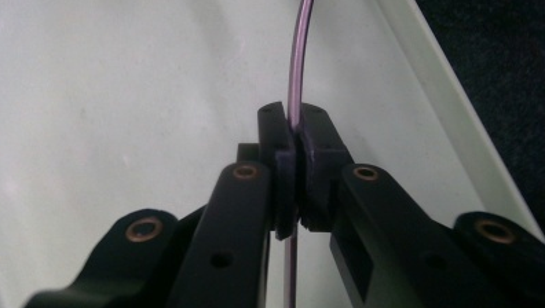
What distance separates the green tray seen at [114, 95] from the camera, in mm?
Close to 164 mm.
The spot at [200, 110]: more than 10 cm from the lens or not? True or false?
True
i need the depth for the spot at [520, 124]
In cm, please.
It's about 15.9 cm away.
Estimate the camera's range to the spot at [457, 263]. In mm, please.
It's roughly 53 mm from the lens.
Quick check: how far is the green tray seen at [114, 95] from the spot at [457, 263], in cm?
That's roughly 17.2 cm.
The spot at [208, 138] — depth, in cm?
Its depth is about 15.6 cm.
